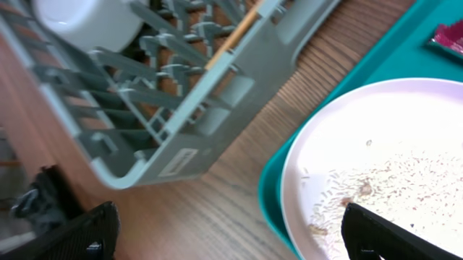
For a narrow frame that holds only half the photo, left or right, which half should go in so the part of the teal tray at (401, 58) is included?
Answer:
right
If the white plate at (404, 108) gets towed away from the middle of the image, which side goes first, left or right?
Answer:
right
